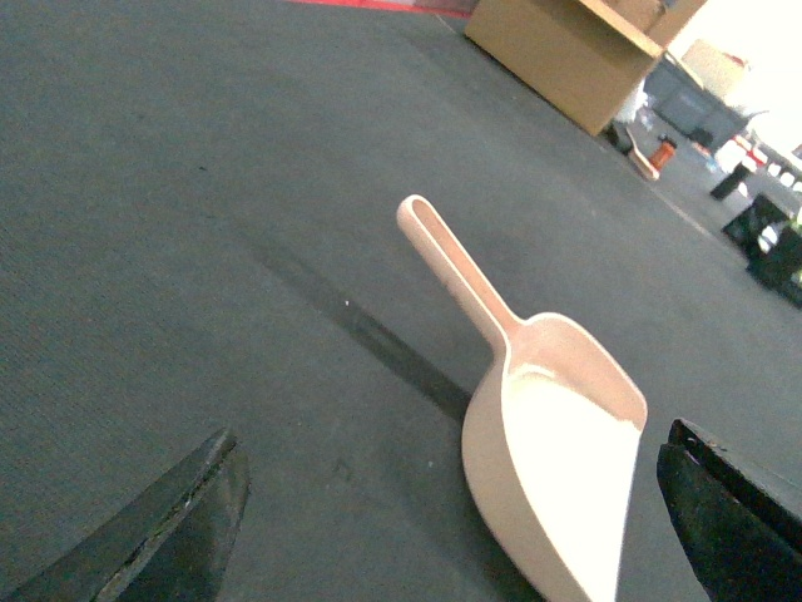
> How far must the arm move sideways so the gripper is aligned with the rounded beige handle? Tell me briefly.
Roughly 0.002 m to the left for the rounded beige handle.
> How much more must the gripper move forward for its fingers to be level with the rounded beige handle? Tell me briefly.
Something like 0.259 m.
